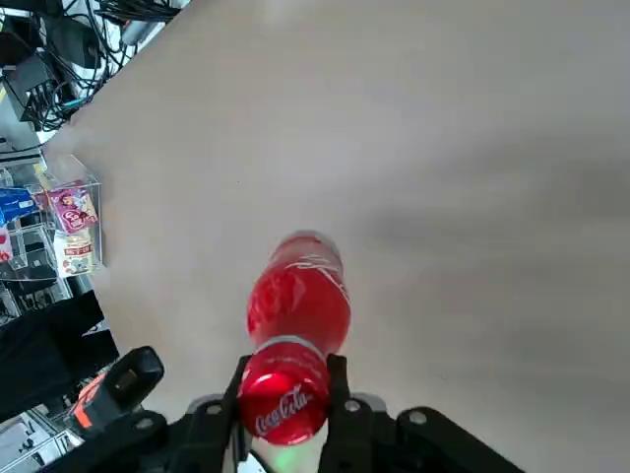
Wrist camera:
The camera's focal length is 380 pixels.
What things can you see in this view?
Red Coca-Cola bottle, gripper fingers, snack packets, clear rack, black cables
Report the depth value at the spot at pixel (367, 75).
The camera sees the spot at pixel (367, 75) at a depth of 462mm.
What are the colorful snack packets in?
A clear rack
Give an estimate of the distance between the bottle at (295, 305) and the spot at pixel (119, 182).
The 3D distance between the bottle at (295, 305) and the spot at pixel (119, 182) comes to 936mm.
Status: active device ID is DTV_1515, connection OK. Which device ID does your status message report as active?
The active device ID is DTV_1515.
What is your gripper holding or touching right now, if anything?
My gripper is holding a red Coca-Cola bottle by its cap end.
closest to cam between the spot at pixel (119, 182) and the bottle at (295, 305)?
Of the bottle at (295, 305) and the spot at pixel (119, 182), the one nearer the lens is the bottle at (295, 305).
